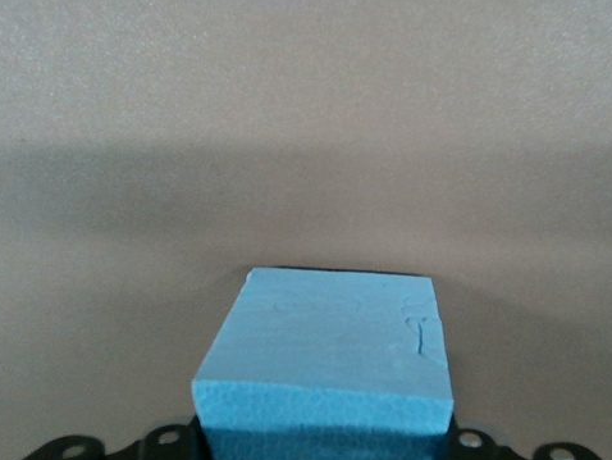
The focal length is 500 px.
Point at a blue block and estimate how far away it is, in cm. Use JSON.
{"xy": [322, 386], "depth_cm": 11.5}
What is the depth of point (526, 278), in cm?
15.9
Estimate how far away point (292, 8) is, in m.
0.146
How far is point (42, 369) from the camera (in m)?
0.176
